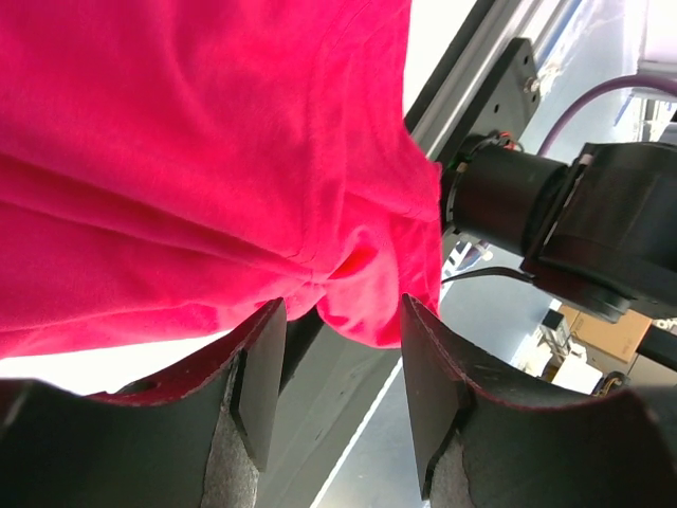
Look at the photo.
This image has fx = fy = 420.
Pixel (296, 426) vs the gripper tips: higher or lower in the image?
lower
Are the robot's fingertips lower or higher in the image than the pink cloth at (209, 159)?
lower
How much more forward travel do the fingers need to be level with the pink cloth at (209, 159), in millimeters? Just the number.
26
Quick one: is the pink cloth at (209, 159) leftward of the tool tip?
yes
